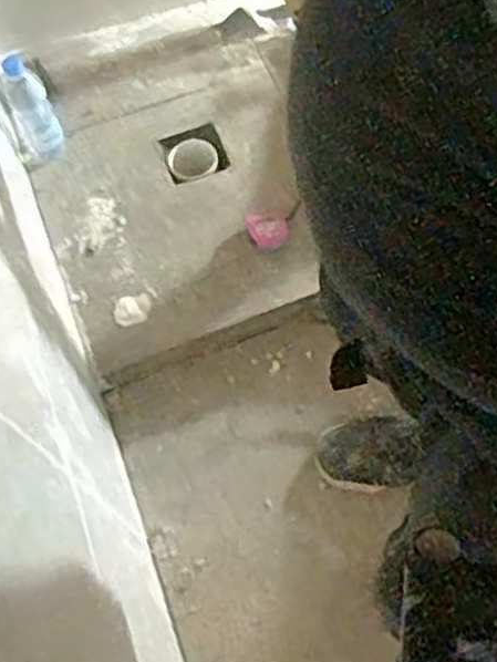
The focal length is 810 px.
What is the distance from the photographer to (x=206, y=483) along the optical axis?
132.5 centimetres

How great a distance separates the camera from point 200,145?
58.48 inches

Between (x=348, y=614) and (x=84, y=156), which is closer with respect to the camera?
(x=348, y=614)

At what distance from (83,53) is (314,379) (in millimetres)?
787

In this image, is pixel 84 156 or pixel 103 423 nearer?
pixel 103 423

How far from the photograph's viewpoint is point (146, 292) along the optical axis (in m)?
1.37

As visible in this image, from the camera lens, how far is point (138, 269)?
1397 mm

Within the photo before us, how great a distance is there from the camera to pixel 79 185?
146.0 cm

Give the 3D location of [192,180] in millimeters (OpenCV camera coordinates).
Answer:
(-103, -275, 1471)

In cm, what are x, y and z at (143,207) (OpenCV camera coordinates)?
(-18.7, -22.3, 145.1)

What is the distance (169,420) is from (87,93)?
2.142ft

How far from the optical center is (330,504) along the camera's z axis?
1338 mm

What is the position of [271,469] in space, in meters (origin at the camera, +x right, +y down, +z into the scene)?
(0.039, 0.221, 1.341)

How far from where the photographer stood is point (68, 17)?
1525 millimetres

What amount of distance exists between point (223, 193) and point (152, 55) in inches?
14.32

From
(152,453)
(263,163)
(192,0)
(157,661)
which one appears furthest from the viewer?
(192,0)

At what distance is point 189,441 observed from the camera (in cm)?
135.4

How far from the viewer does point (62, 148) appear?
1.47 metres

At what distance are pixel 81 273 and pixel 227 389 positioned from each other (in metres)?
0.32

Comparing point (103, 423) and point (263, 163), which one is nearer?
point (103, 423)

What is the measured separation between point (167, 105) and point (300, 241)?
16.08 inches

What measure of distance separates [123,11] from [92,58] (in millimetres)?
116

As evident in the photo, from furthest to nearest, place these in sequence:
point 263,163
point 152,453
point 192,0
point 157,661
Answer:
point 192,0, point 263,163, point 152,453, point 157,661
